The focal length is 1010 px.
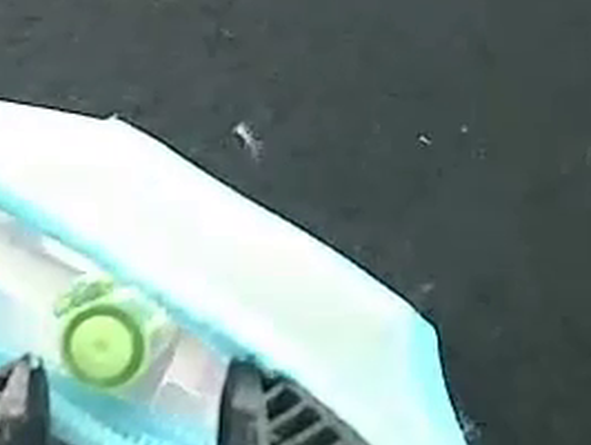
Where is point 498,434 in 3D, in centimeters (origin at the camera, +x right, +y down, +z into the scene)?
(5.6, 6.0, 29.8)

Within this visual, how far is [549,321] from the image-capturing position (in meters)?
0.310

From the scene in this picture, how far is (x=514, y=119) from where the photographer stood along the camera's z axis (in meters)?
0.331

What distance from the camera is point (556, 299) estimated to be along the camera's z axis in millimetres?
312

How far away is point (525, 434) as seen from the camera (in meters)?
0.298

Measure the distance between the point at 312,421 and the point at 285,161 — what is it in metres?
0.202

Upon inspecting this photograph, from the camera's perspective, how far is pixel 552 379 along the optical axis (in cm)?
30.4

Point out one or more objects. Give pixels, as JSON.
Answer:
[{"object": "green-capped marker", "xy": [98, 341]}, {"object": "pouch", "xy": [289, 314]}]

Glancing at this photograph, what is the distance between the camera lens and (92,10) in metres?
0.333

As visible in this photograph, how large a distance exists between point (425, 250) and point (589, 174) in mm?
56

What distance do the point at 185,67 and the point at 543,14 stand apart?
11.6 centimetres

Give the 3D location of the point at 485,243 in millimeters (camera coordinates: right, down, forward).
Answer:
(56, 6, 316)

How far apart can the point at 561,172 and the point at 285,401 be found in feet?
0.708

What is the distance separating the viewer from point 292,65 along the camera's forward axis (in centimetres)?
33.2

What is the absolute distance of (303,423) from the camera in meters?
0.123
